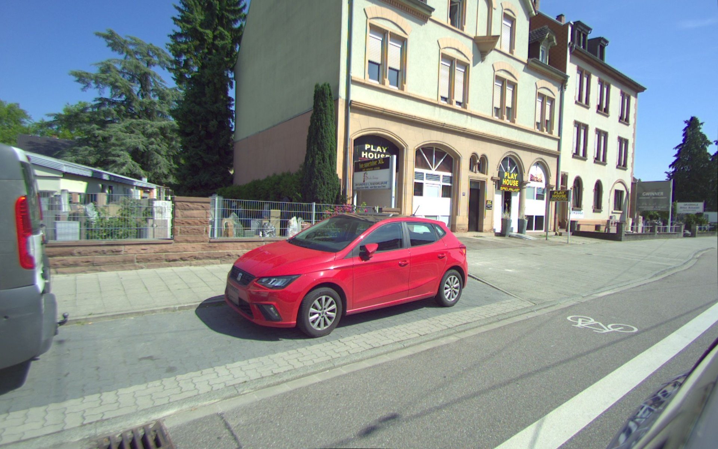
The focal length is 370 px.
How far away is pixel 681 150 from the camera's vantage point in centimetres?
5771

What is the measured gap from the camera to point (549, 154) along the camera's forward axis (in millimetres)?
21753

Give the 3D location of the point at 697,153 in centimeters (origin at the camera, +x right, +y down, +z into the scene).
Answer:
(5075, -945, 5480)

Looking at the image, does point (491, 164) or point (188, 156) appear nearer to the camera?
point (491, 164)

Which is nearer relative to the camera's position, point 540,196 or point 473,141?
point 473,141

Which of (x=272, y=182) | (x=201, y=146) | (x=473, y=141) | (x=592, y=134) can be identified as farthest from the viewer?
(x=592, y=134)

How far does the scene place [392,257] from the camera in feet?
17.1

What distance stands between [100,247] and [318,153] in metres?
7.14

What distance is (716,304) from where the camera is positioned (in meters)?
6.79

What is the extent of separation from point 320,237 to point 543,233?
20470 millimetres

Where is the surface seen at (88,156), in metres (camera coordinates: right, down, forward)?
(-32.04, -7.44, 44.77)

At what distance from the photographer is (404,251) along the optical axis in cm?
536

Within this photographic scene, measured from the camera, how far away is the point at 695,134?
5490cm

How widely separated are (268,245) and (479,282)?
484 cm

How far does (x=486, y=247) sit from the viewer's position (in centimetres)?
1358

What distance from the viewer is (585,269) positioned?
10.1m

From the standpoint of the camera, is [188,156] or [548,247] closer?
[548,247]

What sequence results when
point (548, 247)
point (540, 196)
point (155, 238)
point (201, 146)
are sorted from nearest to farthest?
point (155, 238), point (548, 247), point (540, 196), point (201, 146)

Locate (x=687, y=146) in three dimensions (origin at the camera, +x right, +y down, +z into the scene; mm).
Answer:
(49917, -10682, 55616)

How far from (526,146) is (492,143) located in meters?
3.13

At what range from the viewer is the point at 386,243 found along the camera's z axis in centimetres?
640

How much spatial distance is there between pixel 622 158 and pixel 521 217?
602 inches

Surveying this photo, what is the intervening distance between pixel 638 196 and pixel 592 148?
843cm
